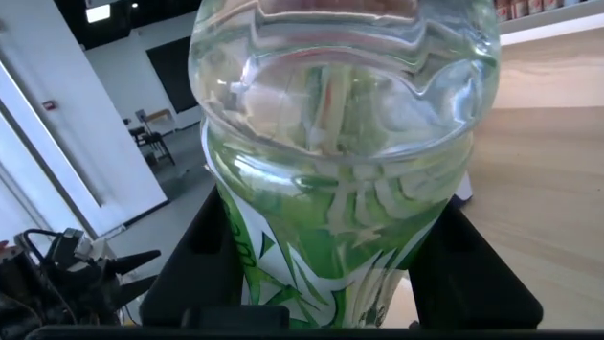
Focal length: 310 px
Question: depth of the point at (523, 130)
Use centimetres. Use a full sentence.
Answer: The camera sees the point at (523, 130) at a depth of 58.3 centimetres.

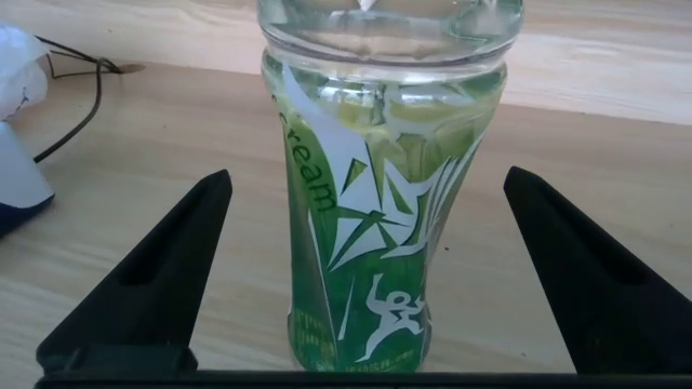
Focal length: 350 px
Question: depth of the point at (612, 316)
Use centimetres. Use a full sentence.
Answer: The camera sees the point at (612, 316) at a depth of 7.3 centimetres.

